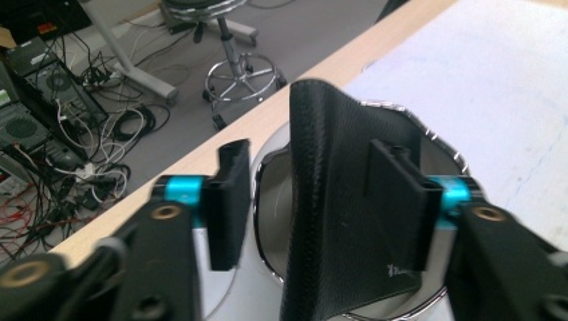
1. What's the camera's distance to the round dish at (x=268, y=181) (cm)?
Looking through the camera, the round dish at (x=268, y=181) is about 16.3 cm away.
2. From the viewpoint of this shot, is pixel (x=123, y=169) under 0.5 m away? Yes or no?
No
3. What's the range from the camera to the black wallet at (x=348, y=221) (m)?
The black wallet at (x=348, y=221) sits 0.128 m from the camera.
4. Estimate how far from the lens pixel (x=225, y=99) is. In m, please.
In this image, the depth of pixel (x=225, y=99) is roughly 1.190 m.
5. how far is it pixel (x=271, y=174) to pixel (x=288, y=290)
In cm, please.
Measured point to point, pixel (x=271, y=174) and pixel (x=288, y=290) are 6.9 cm apart.
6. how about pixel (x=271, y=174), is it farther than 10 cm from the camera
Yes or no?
Yes
